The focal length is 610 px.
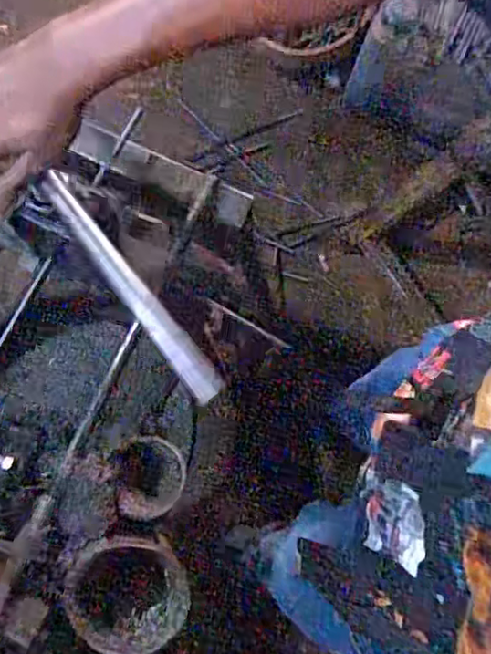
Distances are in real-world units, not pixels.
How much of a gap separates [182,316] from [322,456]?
0.23 meters

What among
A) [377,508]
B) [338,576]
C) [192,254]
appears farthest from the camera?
[192,254]

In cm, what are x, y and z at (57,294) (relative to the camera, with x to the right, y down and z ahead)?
(-21.9, -3.9, 69.1)

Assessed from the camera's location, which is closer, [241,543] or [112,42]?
[112,42]

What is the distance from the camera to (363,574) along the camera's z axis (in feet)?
2.14

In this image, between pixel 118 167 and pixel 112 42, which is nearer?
pixel 112 42

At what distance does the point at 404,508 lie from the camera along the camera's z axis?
1.557ft

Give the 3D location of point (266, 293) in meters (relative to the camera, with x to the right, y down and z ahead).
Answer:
(0.022, -0.041, 0.726)

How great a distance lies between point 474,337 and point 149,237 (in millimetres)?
370

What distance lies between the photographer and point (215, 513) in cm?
68.0

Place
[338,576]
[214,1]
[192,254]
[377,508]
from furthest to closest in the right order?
[192,254] > [338,576] > [377,508] > [214,1]

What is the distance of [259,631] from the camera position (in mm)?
629

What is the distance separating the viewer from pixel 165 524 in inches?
26.25

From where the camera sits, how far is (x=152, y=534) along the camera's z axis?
0.66 metres

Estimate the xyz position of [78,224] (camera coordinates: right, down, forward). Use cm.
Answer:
(-12.8, -7.8, 45.3)

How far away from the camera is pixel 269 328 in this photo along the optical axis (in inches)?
28.74

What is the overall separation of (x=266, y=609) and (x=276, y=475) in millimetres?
136

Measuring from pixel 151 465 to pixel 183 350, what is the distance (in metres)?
0.28

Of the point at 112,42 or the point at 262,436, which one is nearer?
the point at 112,42

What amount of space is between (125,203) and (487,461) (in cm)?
49.3

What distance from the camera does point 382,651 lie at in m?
0.61

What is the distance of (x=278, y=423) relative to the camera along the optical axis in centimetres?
72.0

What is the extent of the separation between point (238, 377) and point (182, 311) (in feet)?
0.34
